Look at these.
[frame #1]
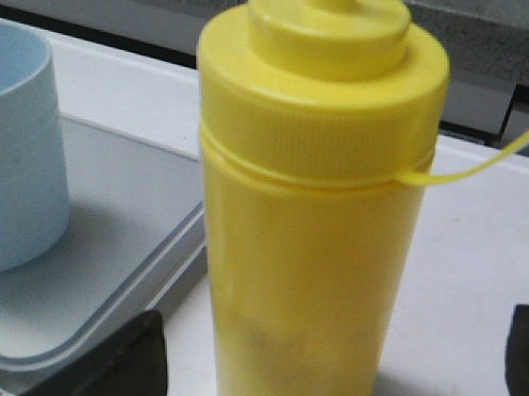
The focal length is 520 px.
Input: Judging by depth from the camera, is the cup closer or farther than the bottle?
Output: farther
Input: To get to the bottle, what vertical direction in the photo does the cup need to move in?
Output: up
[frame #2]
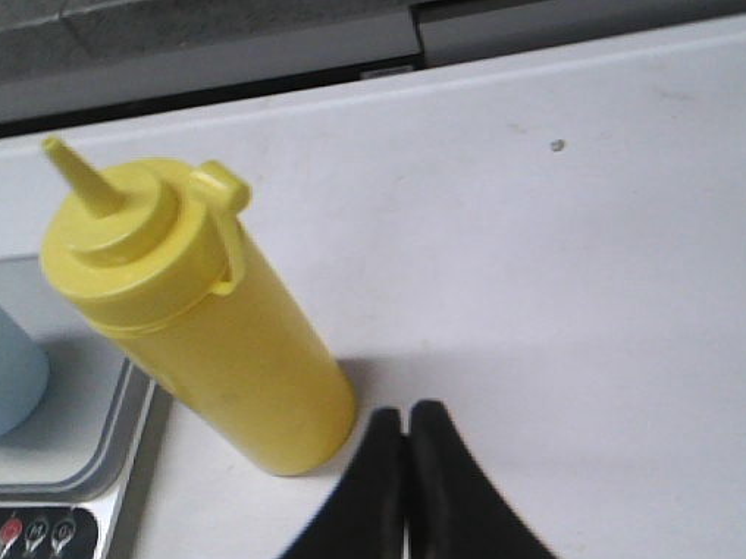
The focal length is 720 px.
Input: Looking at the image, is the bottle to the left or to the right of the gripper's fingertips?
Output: left
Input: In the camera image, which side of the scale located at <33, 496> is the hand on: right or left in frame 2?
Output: right
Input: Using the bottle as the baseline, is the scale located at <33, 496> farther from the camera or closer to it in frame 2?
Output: farther
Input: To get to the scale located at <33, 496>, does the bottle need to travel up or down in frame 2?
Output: down
